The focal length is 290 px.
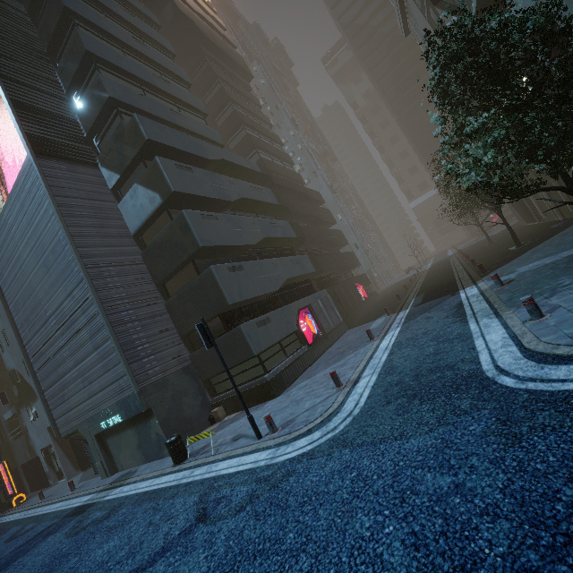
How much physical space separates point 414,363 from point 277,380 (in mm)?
6411

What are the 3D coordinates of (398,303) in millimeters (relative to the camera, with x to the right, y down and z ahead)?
(8395, 1238, 21406)

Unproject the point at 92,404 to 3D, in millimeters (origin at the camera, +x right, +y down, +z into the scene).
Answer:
(-9430, 5727, 13938)

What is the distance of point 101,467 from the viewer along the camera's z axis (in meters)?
14.3

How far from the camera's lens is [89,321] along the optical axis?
1296 cm

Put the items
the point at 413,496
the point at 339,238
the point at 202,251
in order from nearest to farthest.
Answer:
the point at 413,496 < the point at 202,251 < the point at 339,238

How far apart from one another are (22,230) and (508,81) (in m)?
21.1

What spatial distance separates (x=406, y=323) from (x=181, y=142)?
49.9ft

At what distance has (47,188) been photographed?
1290 cm

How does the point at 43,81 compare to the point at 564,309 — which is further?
the point at 43,81

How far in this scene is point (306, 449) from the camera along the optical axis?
6.36 meters

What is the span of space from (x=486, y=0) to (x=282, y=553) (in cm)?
2235

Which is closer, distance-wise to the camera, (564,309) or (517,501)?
(517,501)

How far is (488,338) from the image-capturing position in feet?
23.3

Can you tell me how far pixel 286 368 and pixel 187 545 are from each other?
28.3ft

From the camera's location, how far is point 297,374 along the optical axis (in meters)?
14.0

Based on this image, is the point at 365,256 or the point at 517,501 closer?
the point at 517,501

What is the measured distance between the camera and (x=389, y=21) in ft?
204

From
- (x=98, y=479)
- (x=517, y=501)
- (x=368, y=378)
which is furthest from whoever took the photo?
(x=98, y=479)

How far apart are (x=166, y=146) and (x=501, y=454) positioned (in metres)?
17.1

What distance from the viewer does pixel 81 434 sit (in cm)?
1594

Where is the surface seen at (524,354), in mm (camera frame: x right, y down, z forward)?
(4670, 1328, 5629)

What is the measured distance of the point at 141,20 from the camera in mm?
22297
